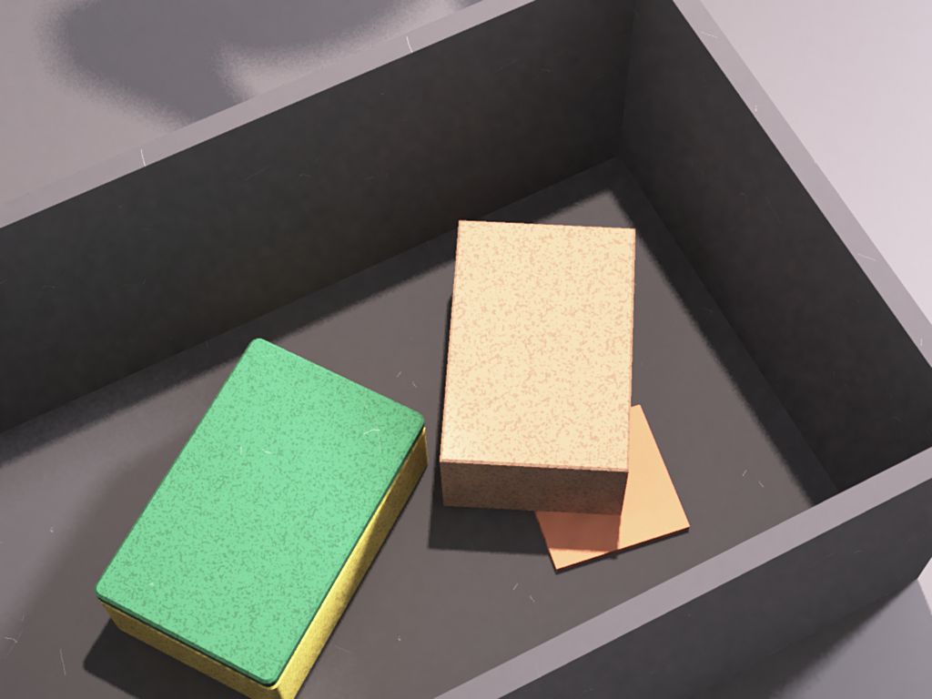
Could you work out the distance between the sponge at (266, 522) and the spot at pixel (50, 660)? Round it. 4 inches
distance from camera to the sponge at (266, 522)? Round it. 22 inches
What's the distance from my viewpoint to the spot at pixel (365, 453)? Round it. 22 inches
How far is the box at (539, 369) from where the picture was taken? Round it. 22 inches
